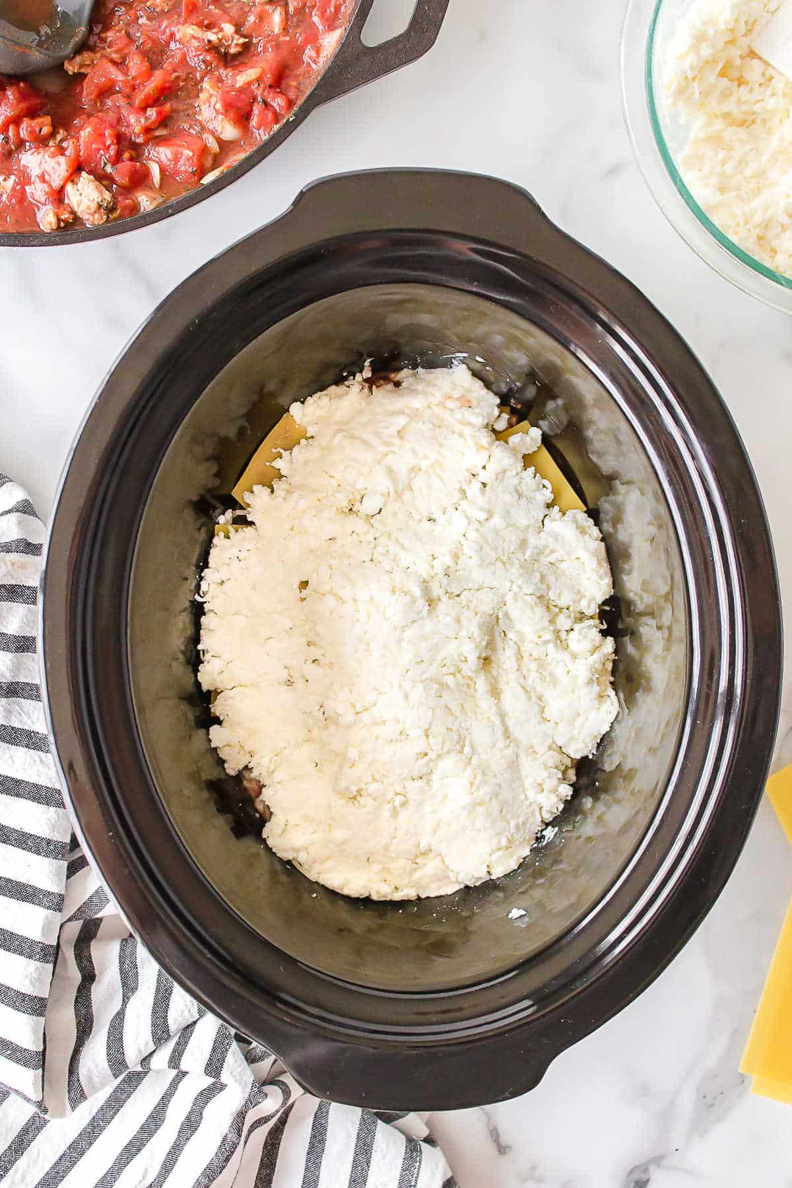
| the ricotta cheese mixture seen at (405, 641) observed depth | 55.7 cm |
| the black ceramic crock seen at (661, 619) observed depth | 54.8 cm |
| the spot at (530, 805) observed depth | 56.9 cm |
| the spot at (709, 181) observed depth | 56.4 cm |
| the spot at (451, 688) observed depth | 55.8 cm |
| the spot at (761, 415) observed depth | 61.1 cm |
